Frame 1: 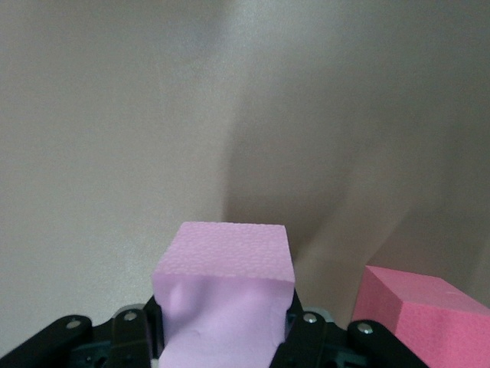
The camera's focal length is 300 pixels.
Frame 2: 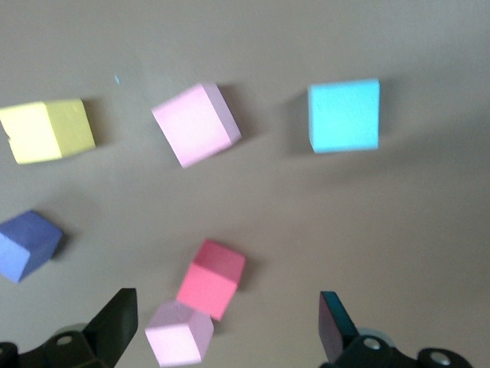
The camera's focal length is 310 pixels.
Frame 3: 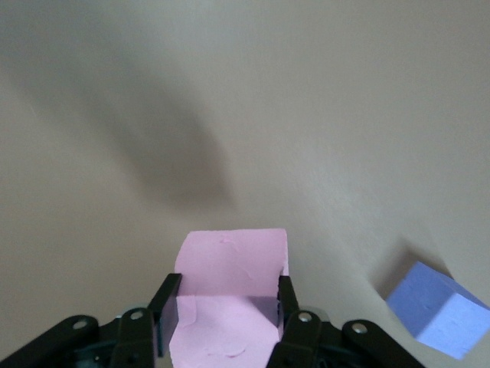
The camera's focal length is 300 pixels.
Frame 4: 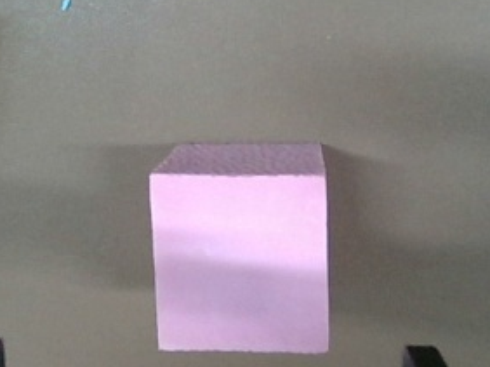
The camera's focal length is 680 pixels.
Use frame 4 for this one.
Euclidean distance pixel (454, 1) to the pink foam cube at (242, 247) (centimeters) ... 13
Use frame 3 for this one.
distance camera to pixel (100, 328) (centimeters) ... 11
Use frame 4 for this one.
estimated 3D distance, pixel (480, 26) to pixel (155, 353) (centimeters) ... 20
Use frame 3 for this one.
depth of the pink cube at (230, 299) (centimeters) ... 14
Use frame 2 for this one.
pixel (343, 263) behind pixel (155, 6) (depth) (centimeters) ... 5
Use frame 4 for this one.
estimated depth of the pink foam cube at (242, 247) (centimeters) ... 23
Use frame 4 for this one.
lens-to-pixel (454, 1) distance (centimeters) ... 26
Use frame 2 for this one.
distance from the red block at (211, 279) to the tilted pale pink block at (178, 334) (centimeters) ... 10
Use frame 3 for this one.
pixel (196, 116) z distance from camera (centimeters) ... 28
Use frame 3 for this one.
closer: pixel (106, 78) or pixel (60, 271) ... pixel (106, 78)
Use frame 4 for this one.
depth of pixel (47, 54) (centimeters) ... 28
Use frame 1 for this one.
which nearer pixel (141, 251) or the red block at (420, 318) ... red block at (420, 318)
